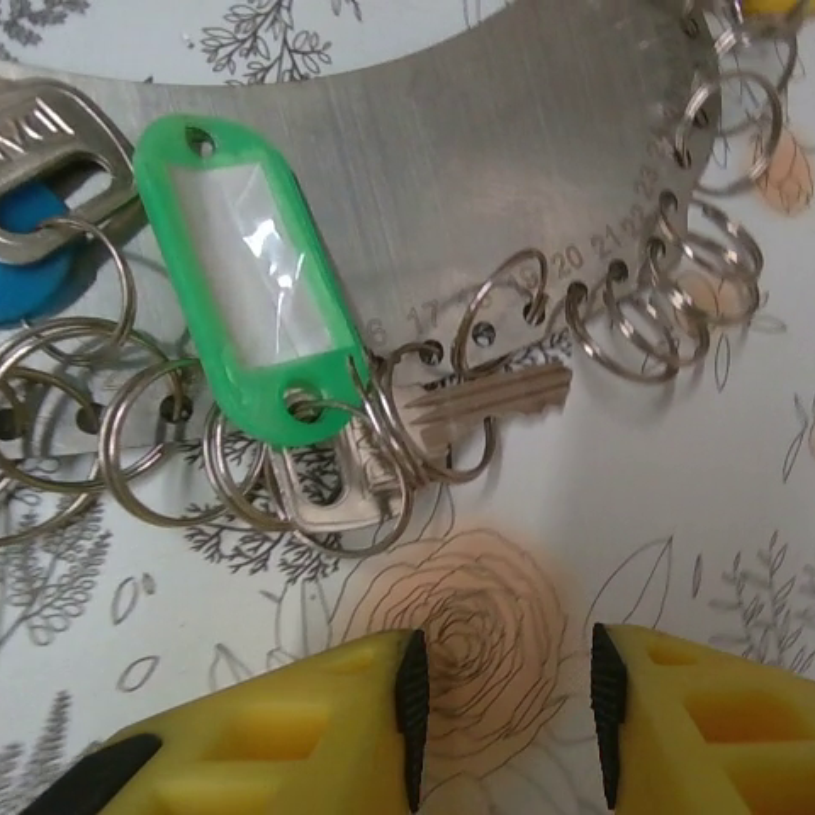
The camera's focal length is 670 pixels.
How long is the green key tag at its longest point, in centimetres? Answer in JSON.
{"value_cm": 4.9}
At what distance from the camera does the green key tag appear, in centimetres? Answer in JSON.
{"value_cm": 9.1}
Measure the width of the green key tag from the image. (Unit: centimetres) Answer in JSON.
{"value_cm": 2.1}
